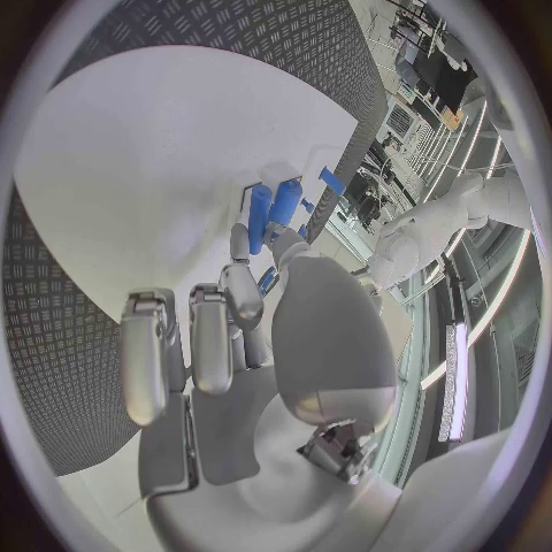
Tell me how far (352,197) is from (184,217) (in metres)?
1.86

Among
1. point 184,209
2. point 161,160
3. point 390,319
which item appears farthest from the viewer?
point 390,319

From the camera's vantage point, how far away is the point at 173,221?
0.08m

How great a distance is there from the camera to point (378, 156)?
1.755ft

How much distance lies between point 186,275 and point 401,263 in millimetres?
365

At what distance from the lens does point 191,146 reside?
6.4 centimetres

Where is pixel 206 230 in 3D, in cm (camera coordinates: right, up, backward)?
(-5.1, 2.8, -11.3)

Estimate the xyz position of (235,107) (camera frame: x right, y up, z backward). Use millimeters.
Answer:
(-20, 76, -67)

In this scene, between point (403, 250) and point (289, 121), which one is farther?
point (403, 250)

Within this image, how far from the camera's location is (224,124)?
0.229ft

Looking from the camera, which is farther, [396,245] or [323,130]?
[396,245]

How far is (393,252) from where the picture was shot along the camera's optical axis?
0.26 meters

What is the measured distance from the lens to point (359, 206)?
4.982ft

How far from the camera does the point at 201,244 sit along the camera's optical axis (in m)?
0.12

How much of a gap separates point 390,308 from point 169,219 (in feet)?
5.05

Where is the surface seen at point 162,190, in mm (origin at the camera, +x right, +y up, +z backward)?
(-58, 36, -66)

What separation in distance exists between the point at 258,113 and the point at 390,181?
0.79 meters

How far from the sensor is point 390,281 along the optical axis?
269mm

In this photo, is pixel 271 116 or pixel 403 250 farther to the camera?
pixel 403 250

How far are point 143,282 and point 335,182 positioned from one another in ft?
0.81

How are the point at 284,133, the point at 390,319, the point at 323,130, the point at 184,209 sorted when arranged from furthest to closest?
the point at 390,319 → the point at 323,130 → the point at 284,133 → the point at 184,209

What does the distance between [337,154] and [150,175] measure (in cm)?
28.7

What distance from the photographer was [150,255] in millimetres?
81
